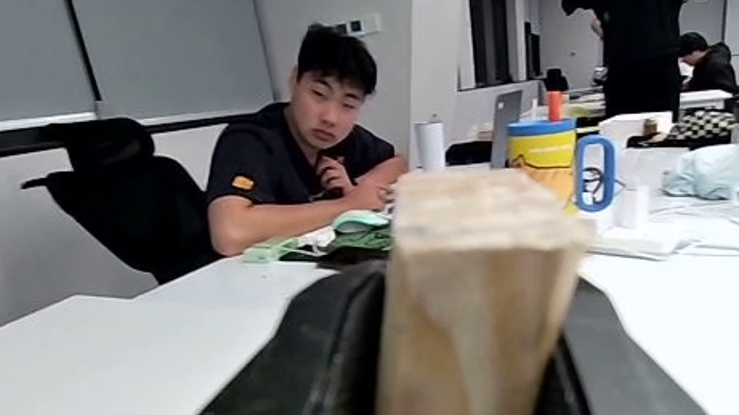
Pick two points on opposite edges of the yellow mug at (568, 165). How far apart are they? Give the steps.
Actual size ≈ 13.4 cm
Endpoints: (510, 165), (614, 165)
Size in the image = 614 - 510 = 104 px
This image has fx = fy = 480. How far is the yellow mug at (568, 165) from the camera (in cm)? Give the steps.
Depth = focal length × actual size / size in the image = 480 × 13.4 / 104 = 61.8 cm
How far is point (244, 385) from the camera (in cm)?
6.0
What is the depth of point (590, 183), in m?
0.65
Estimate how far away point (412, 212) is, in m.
0.07
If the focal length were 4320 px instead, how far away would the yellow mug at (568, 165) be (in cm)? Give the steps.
Depth = focal length × actual size / size in the image = 4320 × 13.4 / 104 = 556.6 cm
